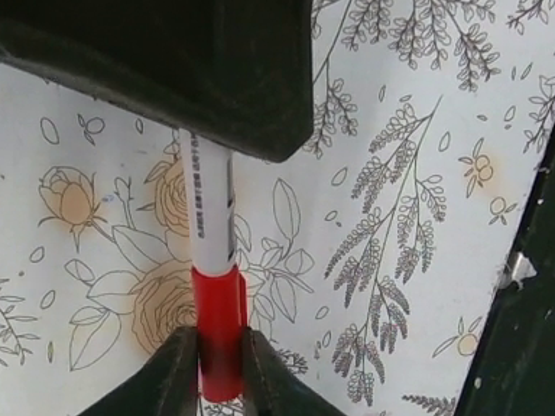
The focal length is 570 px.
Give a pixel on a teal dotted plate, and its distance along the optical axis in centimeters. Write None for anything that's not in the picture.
None
